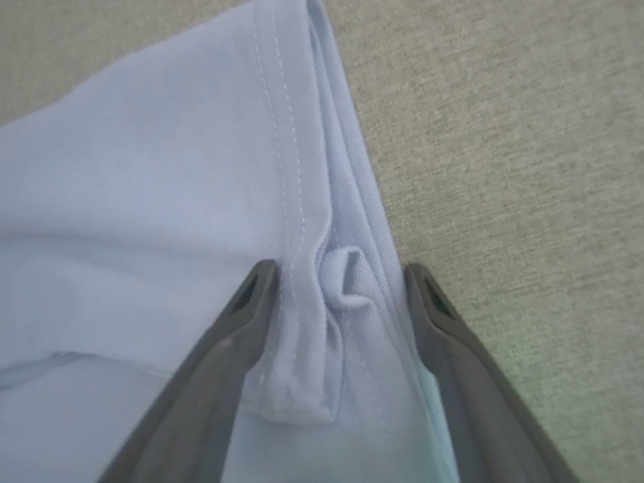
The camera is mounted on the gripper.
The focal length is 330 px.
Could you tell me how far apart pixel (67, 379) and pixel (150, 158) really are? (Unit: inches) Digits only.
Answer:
3.5
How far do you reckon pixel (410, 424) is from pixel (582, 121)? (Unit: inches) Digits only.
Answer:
3.8
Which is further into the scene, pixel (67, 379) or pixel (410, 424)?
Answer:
pixel (67, 379)
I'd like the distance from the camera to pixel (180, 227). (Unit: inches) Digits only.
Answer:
4.6
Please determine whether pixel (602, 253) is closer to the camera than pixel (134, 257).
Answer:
yes
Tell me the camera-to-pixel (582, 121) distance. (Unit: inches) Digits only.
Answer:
3.4
